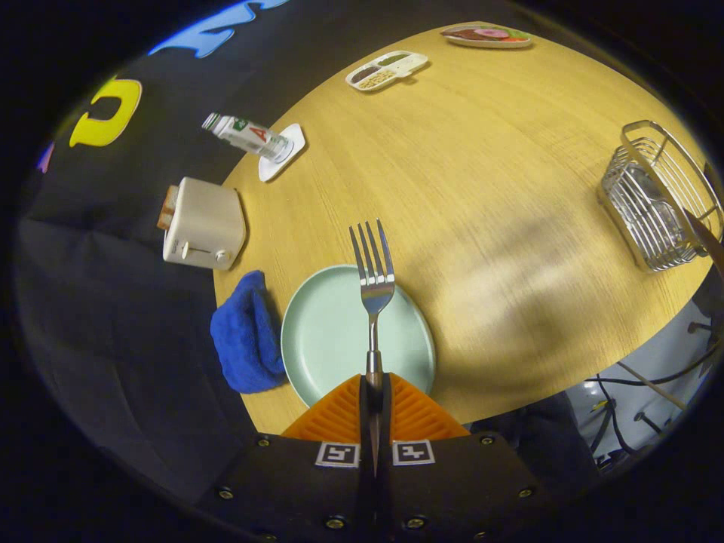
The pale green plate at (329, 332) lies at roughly 27 centimetres from the camera.
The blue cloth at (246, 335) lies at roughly 30 centimetres from the camera.
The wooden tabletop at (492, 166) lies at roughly 21 centimetres from the camera.
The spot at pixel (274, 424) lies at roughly 33 centimetres from the camera.
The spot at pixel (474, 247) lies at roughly 21 centimetres from the camera.
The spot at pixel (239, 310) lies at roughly 31 centimetres from the camera.
